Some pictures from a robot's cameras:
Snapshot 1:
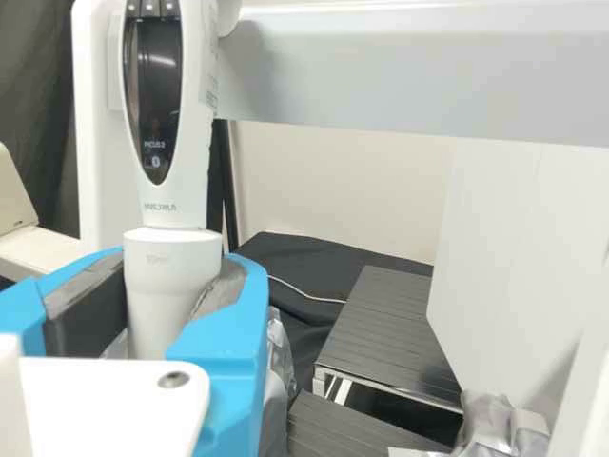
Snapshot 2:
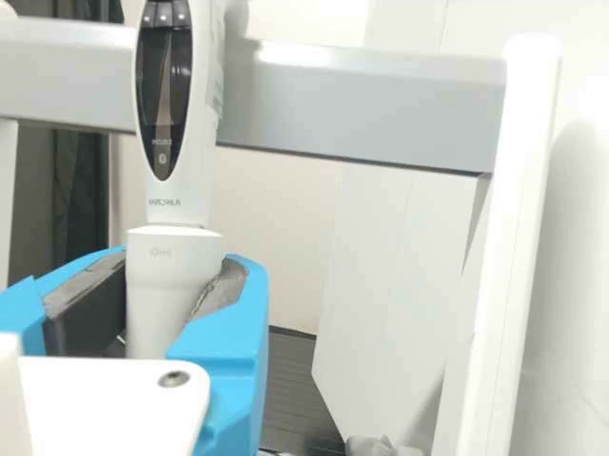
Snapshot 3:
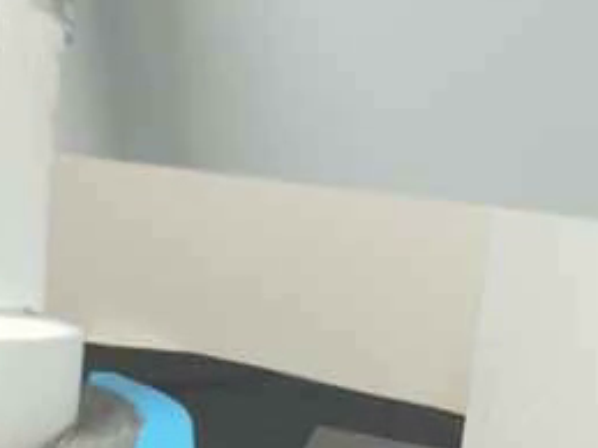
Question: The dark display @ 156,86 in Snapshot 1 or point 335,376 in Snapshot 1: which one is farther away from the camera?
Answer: point 335,376 in Snapshot 1

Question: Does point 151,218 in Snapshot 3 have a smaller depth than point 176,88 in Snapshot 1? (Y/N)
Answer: N

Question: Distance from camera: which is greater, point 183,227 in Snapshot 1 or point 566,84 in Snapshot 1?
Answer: point 566,84 in Snapshot 1

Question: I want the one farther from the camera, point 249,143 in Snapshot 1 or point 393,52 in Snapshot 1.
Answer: point 249,143 in Snapshot 1

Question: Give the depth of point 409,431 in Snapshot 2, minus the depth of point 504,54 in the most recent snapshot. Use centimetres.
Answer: 13.2 cm

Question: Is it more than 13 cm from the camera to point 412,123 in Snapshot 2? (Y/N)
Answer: Y

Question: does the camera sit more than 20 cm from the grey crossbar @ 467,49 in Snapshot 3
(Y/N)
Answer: N

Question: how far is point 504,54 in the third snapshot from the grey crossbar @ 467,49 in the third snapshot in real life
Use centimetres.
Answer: ~0.6 cm

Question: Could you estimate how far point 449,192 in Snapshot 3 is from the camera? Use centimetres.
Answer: ~17.9 cm

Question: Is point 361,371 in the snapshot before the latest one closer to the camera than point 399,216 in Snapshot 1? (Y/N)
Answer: Y

